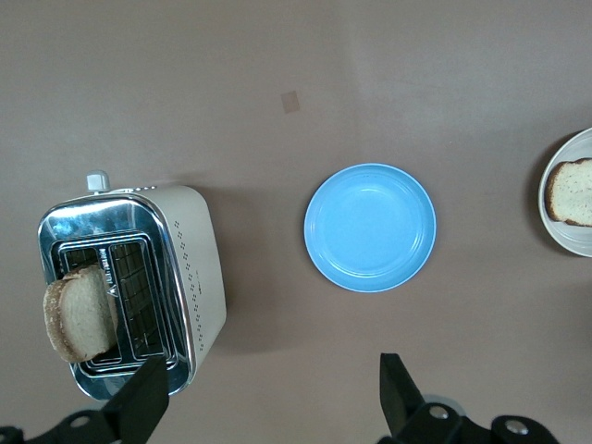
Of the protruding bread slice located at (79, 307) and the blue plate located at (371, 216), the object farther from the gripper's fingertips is the blue plate.
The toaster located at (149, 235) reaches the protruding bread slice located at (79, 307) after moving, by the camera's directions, 7.4cm to the left, 7.8cm down and 0.7cm back.
